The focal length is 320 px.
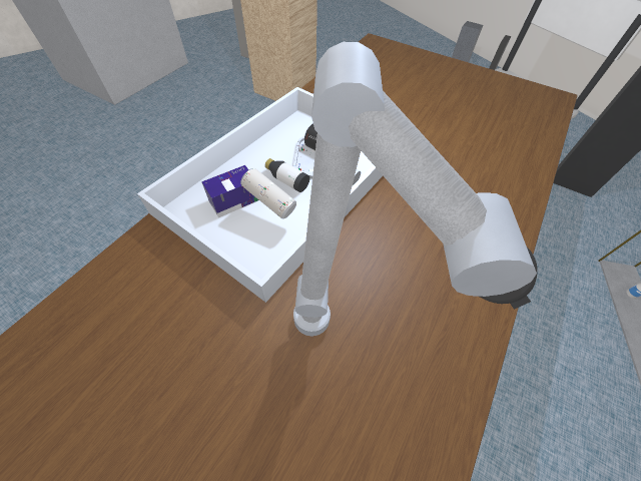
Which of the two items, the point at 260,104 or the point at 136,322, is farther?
the point at 260,104

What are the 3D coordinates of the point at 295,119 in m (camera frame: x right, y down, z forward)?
(-0.081, -0.399, 1.069)

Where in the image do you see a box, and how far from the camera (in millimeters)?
[227, 191], 778 millimeters

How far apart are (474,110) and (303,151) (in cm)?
63.6

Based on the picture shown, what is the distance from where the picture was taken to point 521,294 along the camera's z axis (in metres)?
0.353

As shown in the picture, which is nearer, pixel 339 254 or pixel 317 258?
pixel 317 258

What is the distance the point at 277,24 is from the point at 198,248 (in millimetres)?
1593

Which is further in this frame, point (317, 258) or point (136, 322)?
point (136, 322)

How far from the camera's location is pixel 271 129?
3.396 feet

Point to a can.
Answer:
(268, 192)

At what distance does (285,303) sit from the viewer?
2.295ft

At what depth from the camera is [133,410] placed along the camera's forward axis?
0.575 metres

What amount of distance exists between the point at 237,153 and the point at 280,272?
0.462 m

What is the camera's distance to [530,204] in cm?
88.3

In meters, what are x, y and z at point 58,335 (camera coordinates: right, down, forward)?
(-0.524, 0.189, 0.647)

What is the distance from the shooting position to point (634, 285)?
4.741 feet

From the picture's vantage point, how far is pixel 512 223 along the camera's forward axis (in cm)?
23.9

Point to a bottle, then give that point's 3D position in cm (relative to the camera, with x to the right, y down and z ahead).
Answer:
(288, 174), at (-8.3, -17.3, 85.4)

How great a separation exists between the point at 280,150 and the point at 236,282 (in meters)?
0.449

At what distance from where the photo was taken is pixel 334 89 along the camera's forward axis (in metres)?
0.233
